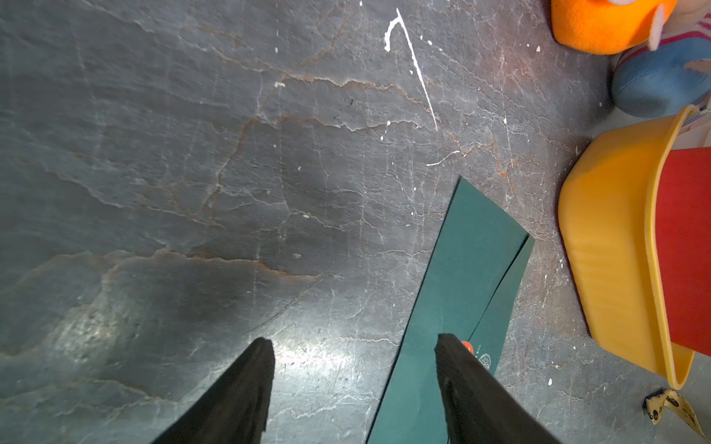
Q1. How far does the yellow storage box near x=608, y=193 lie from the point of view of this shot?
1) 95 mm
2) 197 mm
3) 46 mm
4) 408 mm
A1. 2) 197 mm

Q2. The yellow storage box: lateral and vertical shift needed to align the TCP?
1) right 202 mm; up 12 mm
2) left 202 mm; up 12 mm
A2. 1) right 202 mm; up 12 mm

